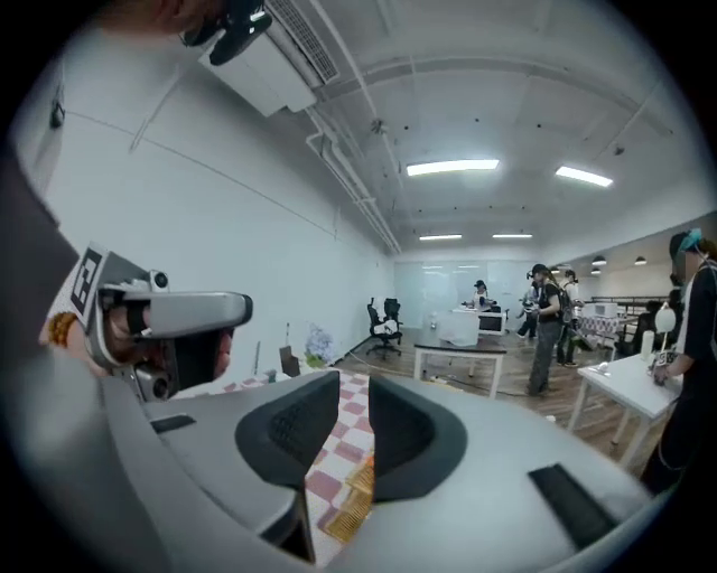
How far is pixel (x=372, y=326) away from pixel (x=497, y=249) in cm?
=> 428
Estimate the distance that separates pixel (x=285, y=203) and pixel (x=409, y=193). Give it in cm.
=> 303
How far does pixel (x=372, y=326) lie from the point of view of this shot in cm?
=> 314
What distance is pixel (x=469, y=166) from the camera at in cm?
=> 157
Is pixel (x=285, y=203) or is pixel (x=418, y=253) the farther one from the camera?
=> pixel (x=418, y=253)
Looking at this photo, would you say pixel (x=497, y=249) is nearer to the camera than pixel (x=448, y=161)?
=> No
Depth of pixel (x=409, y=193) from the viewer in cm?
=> 354
